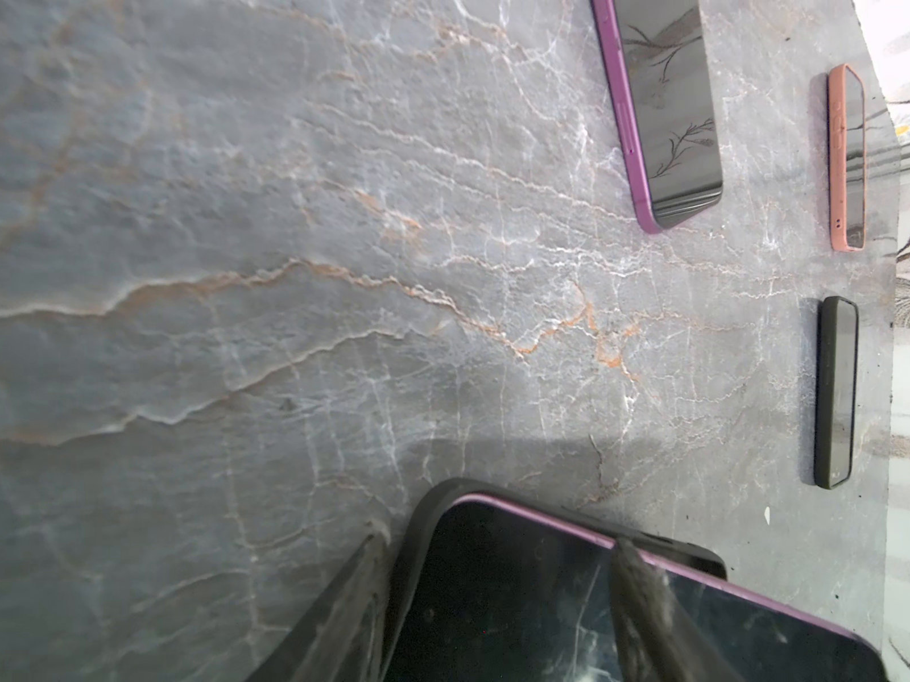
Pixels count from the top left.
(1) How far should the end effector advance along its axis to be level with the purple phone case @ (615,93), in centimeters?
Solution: 11.4 centimeters
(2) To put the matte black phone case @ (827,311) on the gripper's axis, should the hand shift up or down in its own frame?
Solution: down
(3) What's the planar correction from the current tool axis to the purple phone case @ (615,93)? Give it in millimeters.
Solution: 49 millimeters right, then 101 millimeters up
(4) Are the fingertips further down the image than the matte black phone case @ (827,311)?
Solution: yes
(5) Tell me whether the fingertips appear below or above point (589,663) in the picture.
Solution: above
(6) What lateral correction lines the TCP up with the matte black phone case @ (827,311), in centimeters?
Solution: 27.6 centimeters right
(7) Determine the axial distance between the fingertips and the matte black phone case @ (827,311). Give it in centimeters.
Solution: 22.5 centimeters
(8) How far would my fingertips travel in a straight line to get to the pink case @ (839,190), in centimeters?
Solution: 41.9 centimeters
